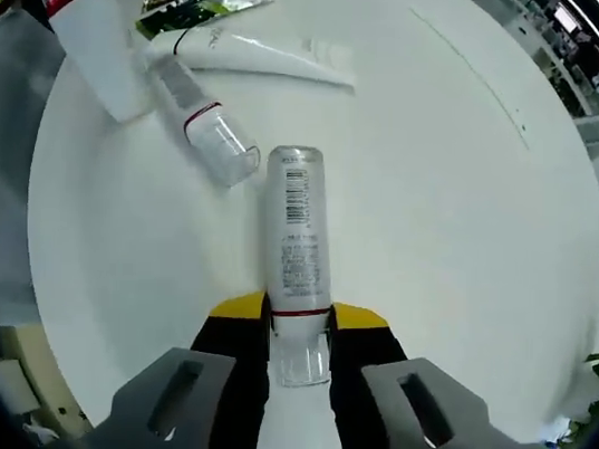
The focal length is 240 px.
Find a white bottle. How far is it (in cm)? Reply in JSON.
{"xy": [299, 259], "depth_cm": 10.3}
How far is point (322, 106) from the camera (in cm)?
17.2
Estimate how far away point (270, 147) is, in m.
0.155
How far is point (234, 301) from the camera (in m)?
0.093
